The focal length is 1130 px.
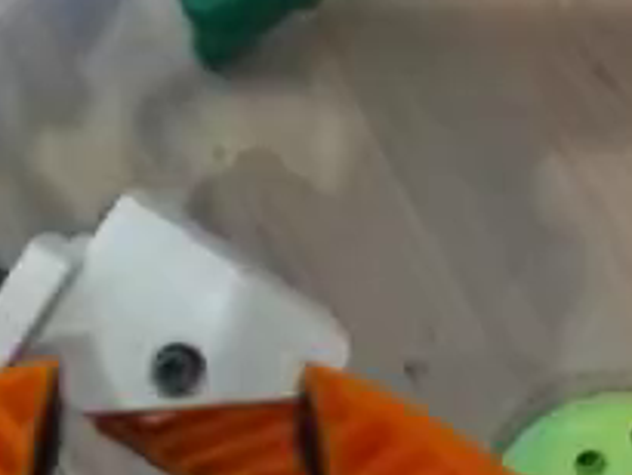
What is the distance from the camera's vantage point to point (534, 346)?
38.4 centimetres

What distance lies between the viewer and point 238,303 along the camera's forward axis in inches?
8.29

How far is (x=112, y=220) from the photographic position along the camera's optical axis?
0.683 feet

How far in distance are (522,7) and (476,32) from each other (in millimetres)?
15

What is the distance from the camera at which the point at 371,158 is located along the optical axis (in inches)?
14.82

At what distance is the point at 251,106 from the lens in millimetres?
376

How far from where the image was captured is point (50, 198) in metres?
0.38

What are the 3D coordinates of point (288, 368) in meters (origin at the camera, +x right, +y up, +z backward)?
(-0.005, -0.025, -0.213)

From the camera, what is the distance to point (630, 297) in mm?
380

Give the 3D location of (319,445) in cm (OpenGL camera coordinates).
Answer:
(0.0, -2.9, -15.5)

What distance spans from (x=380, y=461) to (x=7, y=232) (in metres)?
0.27

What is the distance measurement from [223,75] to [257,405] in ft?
0.60

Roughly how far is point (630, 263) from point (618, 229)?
12 mm

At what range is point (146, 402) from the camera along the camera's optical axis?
21.0 centimetres

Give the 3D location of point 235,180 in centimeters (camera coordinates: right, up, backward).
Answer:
(-2.7, 1.9, -38.0)

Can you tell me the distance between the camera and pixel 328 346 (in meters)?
0.21
